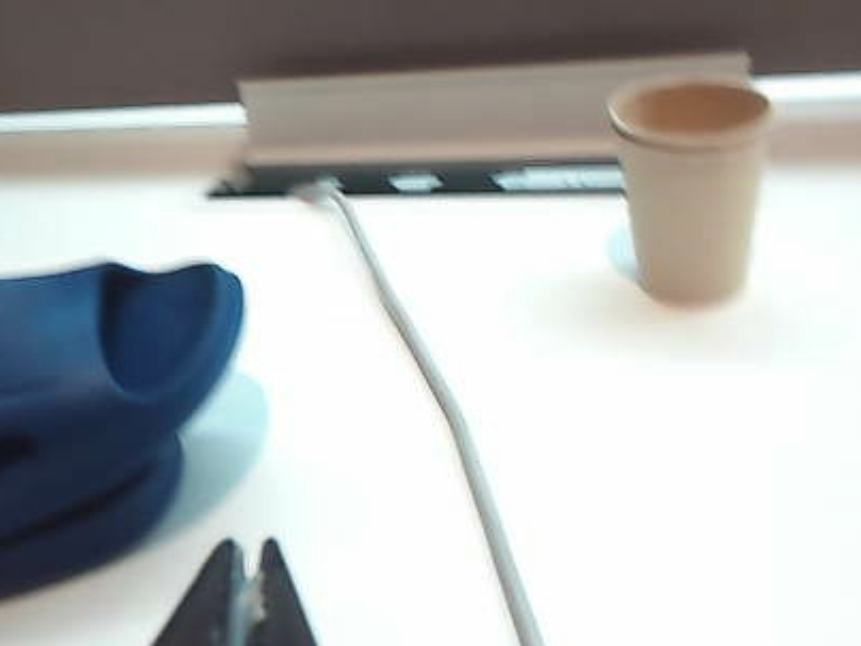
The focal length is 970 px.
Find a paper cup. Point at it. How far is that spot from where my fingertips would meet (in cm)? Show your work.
Where the fingertips would meet: pixel (249, 561), depth ≈ 9.6 cm
Paper cup: pixel (700, 261), depth ≈ 47.9 cm
Forward = object depth − fingertip depth = 47.9 − 9.6 = 38.3 cm
Right of the fingertips ≈ 18.6 cm
Down from the fingertips ≈ 0.1 cm
Straight-line distance = √(forward² + right² + down²) = √(38.3² + 18.6² + 0.1²) = 42.6 cm
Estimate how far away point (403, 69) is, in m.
0.75
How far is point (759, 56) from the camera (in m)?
0.67
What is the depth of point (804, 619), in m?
0.32
